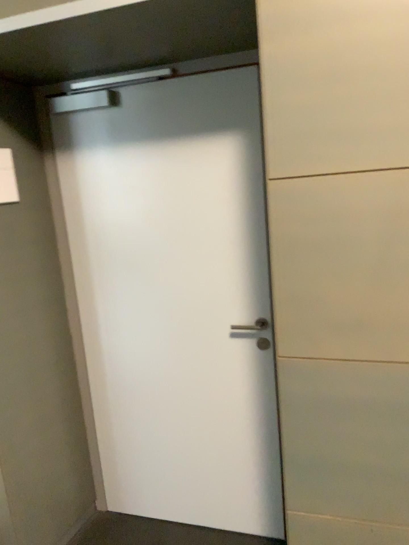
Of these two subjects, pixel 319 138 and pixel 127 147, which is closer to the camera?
pixel 319 138

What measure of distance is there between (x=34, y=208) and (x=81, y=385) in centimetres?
85

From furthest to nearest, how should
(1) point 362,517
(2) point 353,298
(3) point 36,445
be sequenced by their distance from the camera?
(3) point 36,445
(1) point 362,517
(2) point 353,298

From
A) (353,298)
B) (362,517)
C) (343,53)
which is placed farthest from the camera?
(362,517)

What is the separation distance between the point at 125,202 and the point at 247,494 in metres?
1.39

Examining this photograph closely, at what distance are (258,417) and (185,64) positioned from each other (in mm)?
1436

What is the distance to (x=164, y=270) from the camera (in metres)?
1.94

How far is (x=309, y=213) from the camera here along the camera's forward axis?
3.97ft

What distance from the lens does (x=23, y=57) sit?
1.56m

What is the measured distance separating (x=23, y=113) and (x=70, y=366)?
3.65 ft

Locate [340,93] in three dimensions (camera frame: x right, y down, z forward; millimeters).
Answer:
(337, -425, 1125)

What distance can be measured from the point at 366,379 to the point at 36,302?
133 centimetres

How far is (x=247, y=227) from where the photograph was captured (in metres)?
1.79

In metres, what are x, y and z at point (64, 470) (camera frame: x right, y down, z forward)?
(-0.63, 0.92, 2.07)

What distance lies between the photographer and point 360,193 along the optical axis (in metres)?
1.16

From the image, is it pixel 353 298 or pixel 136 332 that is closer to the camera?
pixel 353 298

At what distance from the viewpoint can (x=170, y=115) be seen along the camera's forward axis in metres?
1.79

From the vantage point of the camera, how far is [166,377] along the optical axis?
2049 millimetres

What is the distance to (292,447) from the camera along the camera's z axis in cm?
137

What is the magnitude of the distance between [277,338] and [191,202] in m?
0.73

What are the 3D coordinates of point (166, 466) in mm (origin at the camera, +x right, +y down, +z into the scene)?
(-176, 939, 2152)

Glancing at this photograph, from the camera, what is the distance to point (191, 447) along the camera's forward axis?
209 cm

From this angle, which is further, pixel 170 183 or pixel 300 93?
pixel 170 183
